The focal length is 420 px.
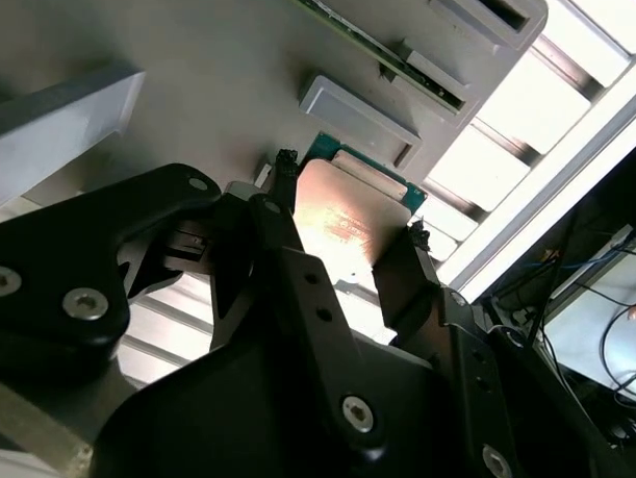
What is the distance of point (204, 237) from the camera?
10.3 centimetres

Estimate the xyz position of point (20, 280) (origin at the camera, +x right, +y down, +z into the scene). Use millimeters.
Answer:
(-45, 6, 61)

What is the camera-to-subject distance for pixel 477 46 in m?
0.18

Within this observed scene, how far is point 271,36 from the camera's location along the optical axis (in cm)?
17.9

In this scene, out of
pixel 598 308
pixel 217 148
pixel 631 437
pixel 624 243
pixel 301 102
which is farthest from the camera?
pixel 631 437

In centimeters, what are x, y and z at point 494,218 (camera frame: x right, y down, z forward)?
(10.0, -1.2, 23.5)

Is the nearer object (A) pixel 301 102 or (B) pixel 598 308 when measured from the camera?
(A) pixel 301 102

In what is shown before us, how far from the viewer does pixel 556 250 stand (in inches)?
48.34

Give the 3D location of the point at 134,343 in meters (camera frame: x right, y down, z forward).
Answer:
(-0.128, 0.073, 0.286)

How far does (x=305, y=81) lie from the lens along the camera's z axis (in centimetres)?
18.9

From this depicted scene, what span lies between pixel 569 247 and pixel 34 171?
1.31m

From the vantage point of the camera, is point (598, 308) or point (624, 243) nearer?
point (624, 243)

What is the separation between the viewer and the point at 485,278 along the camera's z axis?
0.841ft

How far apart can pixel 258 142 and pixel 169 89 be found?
0.05 metres

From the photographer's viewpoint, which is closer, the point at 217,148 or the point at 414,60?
the point at 414,60

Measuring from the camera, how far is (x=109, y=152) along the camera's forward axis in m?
0.21

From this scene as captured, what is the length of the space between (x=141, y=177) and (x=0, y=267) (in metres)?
0.04

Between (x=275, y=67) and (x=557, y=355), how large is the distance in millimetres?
1420

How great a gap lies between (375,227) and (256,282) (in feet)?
0.23

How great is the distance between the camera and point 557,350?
1.28 m

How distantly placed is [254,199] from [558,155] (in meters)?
0.18

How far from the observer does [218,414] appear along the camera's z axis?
6.1 centimetres

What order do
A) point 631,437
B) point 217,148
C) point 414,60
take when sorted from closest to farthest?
point 414,60
point 217,148
point 631,437
